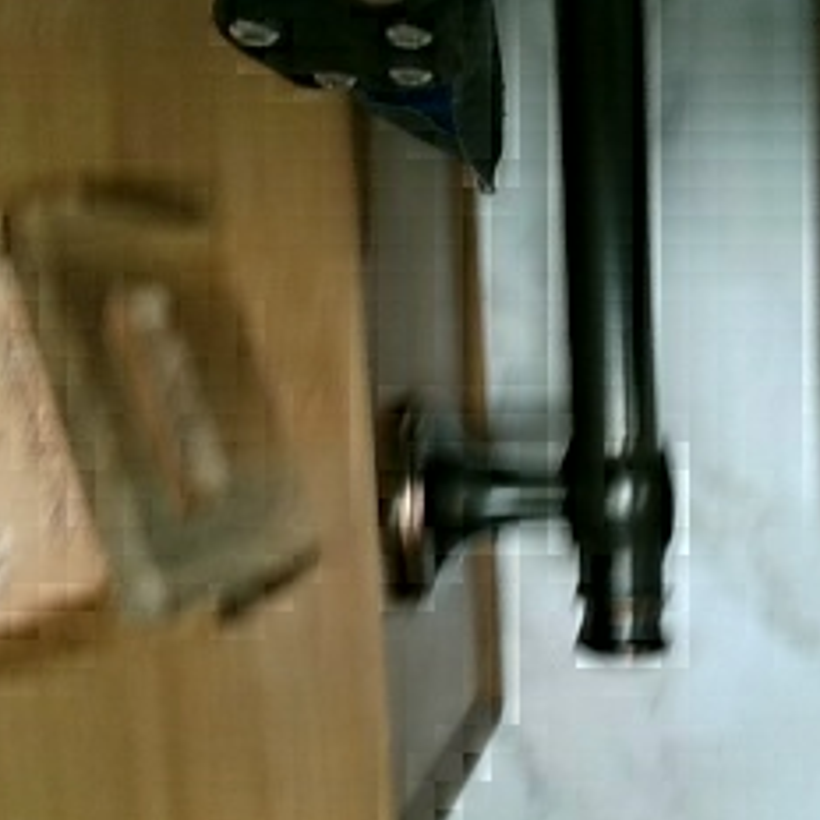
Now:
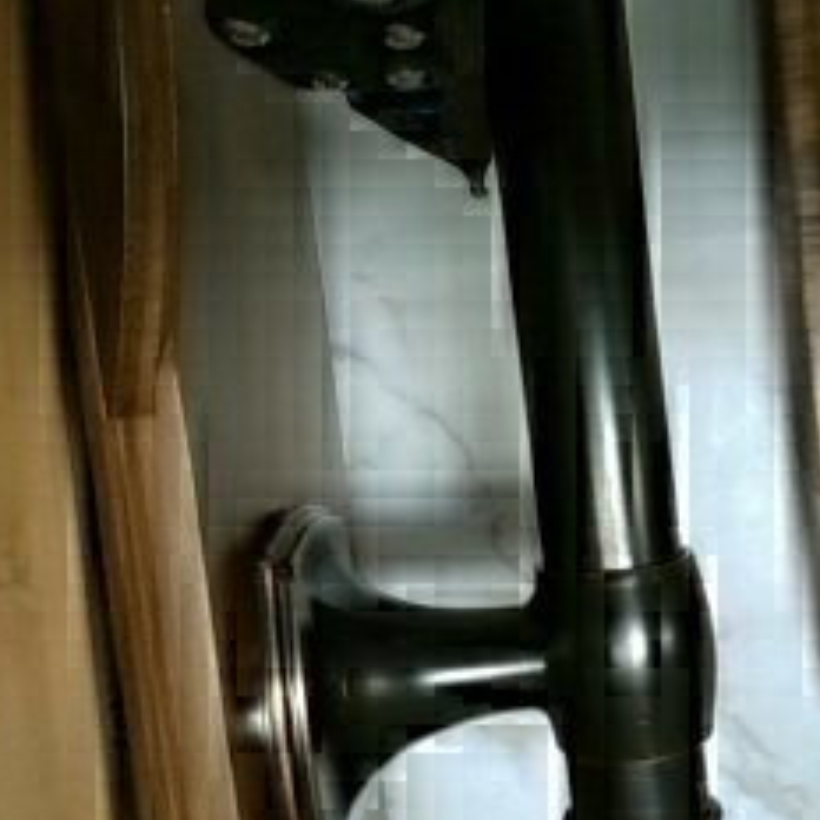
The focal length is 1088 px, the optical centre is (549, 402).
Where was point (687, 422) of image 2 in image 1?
[753, 360]
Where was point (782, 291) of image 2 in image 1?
out of view
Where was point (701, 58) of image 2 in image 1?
[782, 97]
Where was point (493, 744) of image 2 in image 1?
hidden
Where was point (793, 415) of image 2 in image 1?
out of view
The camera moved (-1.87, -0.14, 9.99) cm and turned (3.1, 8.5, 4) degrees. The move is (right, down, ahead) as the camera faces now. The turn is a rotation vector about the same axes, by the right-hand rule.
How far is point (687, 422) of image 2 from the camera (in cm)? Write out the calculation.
Same point in image 1: (753, 360)
Lens distortion: small
Without the rotation = (753, 360) rotated by (-3.1, -8.5, -4) degrees = (588, 411)
Shift in x = 588 - 687 = -99 px
Pixels from centre = 588 - 549 = 39 px
Depth = (focal length · move right - pixels from centre · move ahead) / shift = (1088 · (-1.87) - 39 · 9.99) / (-99) = (-2034.56 - 389.61) / (-99) = -2424.17 / (-99) = 24.5 cm
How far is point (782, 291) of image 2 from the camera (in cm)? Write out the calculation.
Same point in image 1: out of view, so can't triangulate
Estimated depth ≈ 23.5 cm
